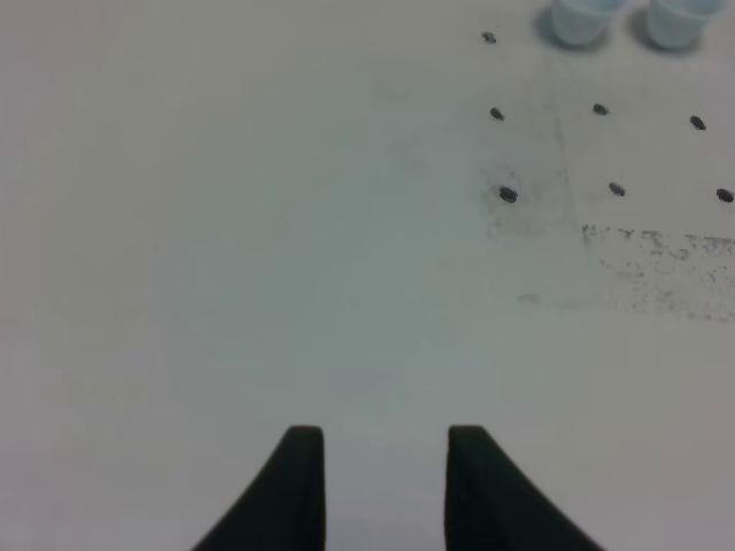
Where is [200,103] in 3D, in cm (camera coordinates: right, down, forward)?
(-11.5, -11.7, 46.5)

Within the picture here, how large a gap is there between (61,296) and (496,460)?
0.334 m

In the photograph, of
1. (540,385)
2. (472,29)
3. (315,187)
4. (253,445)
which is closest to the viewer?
(253,445)

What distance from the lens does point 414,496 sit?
347 mm

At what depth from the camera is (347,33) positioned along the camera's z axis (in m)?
0.517

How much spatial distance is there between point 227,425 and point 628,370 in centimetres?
22.5

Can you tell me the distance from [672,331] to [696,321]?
0.060ft

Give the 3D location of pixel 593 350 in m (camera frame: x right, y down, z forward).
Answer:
(0.126, 0.041, 0.403)

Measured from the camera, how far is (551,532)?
8.6cm

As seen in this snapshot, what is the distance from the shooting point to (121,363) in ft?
1.199

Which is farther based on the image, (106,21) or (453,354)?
(106,21)

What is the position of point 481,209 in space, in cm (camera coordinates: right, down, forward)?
(6.9, -4.5, 44.7)

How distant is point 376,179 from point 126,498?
23.7cm

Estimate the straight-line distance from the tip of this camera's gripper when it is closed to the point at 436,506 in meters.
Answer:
0.238

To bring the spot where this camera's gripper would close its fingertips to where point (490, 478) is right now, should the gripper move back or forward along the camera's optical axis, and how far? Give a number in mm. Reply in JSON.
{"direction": "back", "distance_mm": 25}

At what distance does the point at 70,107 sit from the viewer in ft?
1.479

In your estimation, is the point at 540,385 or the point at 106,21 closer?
the point at 540,385

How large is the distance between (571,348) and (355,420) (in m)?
0.133

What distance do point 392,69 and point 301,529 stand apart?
1.481 feet

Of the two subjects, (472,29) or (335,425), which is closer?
(335,425)

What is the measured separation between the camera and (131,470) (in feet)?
1.109

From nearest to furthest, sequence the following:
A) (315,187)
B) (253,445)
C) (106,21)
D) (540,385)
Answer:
(253,445) < (540,385) < (315,187) < (106,21)

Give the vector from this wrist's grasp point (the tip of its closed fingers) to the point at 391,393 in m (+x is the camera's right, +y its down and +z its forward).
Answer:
(0.006, 0.031, 0.250)

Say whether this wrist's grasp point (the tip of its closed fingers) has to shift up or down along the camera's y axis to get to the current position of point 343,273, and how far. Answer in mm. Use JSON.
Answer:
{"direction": "up", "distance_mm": 34}

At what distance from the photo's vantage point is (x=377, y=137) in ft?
1.538

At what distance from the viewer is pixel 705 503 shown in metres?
0.364

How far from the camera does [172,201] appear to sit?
0.423m
